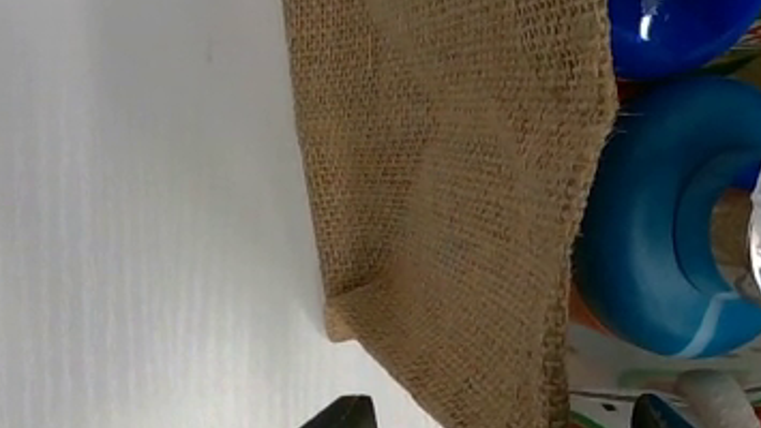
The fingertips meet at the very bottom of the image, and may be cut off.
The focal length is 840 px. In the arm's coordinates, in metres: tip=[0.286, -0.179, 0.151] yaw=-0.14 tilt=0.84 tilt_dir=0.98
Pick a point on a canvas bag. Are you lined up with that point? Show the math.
Canvas bag: at (449, 116)
Where the gripper would land if lowered vertically: (496, 417)
Gap right in the image ≈ 0.013 m, ignoring height (the point only appears left of the landing spot because of the viewpoint)
Gap up in the image ≈ 0.057 m
Image right, in the arm's axes = (cos(yaw), sin(yaw)) = (cos(-0.14), sin(-0.14)) = (0.990, -0.140)
Image up, in the arm's axes = (-sin(yaw), cos(yaw)) = (0.140, 0.990)
Move = gap right · image right + gap up · image up = 0.013 · (0.990, -0.140) + 0.057 · (0.140, 0.990) = (0.021, 0.055) m
New position = tip + move = (0.286, -0.179) + (0.021, 0.055) = (0.307, -0.124) m
Length of the move = √(0.021² + 0.055²) = 0.059 m
Lined up (within 0.02 m)? 0.059 ≥ 0.02, so no
